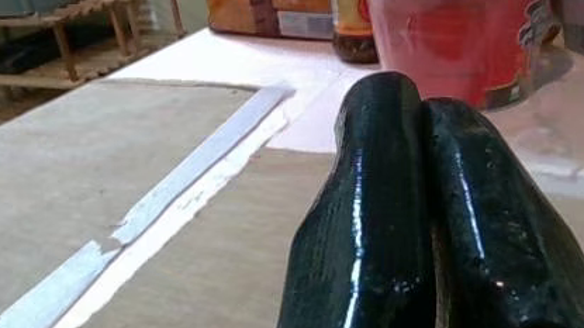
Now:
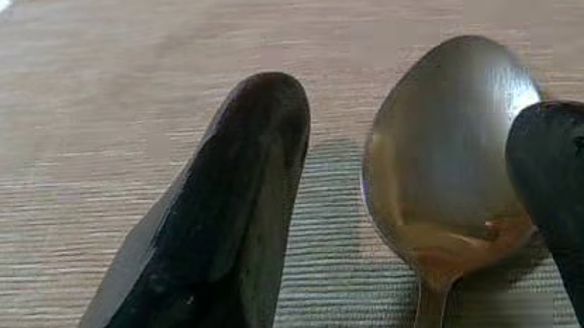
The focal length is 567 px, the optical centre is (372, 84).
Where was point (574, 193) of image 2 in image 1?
on the gripper
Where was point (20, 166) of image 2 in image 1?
[236, 301]
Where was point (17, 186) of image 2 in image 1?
[233, 316]
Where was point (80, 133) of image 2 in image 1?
[279, 286]
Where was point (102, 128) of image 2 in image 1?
hidden
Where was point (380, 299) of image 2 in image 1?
out of view
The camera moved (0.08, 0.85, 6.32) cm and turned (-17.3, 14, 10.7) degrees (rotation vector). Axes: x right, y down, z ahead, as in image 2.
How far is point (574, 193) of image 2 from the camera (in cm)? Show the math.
In image 1: it moves with the camera, so can't triangulate
Depth by eye: about 8.1 cm
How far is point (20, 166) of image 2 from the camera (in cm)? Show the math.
In image 1: (236, 301)
Lens distortion: small
With the camera's turn undone = (236, 301) rotated by (17.3, -14, -10.7) degrees = (123, 164)
Disparity in x = 123 - 20 = 103 px
Pixels from centre = 123 - 372 = -249 px
Depth = (focal length * move right - pixels from centre * move ahead) / disparity = (567 * 0.08 - (-249) * 6.32) / 103 = (45.36 - (-1573.68)) / 103 = 1619.04 / 103 = 15.7 cm
